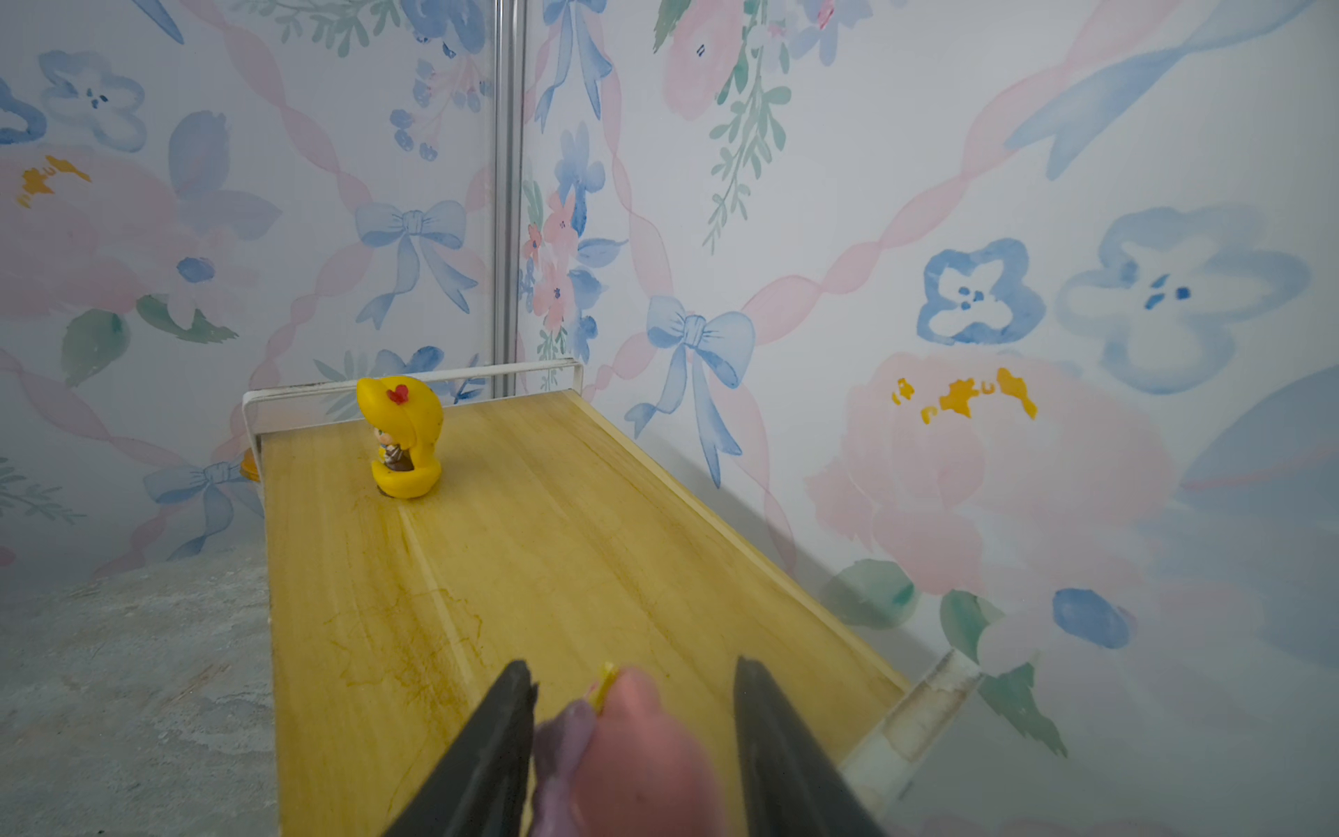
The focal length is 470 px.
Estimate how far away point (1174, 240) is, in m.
0.207
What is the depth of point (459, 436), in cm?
28.8
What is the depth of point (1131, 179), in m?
0.215
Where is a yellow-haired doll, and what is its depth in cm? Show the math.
Position in the image: (402, 408)
Edge pixels: (394, 376), (419, 496)
Size in pixels = √((419 - 394)² + (496 - 376)²) = 123 px
True size ≈ 5.5 cm
Distance = focal length · true size / size in pixels = 470 · 5.5 / 123 = 21.0 cm
